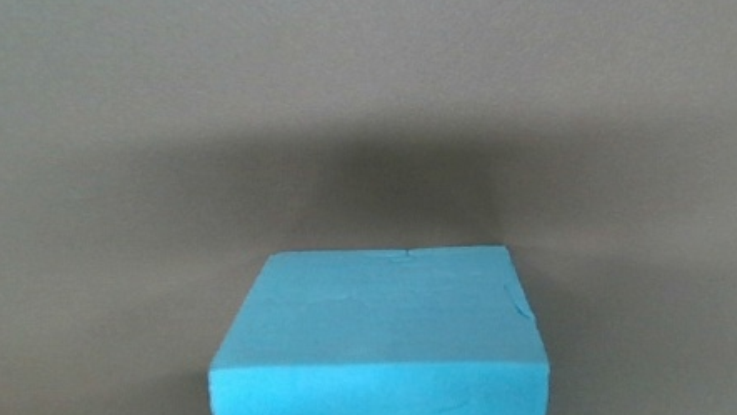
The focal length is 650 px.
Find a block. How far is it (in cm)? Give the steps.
Position in the image: (381, 377)
Edge pixels: (212, 408), (544, 408)
Span in the image = 544 - 212 = 332 px
Physical span ≈ 6.0 cm
Depth = focal length * physical span / span in the image = 650 * 6.0 / 332 = 11.7 cm
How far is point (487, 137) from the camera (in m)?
0.164
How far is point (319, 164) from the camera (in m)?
0.164
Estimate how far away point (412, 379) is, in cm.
11.6
